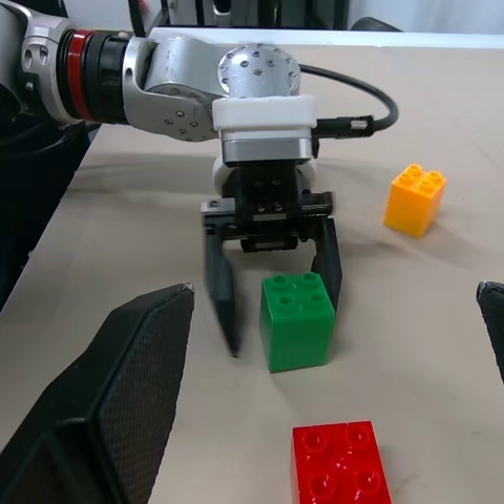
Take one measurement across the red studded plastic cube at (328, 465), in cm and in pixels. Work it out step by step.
True size ≈ 3.4 cm
Opposite edges: (295, 468), (381, 461)
Size in the image = √((381 − 295)² + (468 − 461)²) = 86 px
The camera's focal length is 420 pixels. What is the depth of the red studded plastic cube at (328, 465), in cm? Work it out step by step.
Depth = focal length × true size ÷ size in the image = 420 × 3.4 ÷ 86 = 16.6 cm
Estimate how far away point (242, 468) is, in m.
0.19
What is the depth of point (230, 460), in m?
0.19
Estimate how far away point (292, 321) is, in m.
0.20
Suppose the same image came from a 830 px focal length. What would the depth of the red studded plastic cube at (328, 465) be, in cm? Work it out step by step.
Depth = focal length × true size ÷ size in the image = 830 × 3.4 ÷ 86 = 32.8 cm
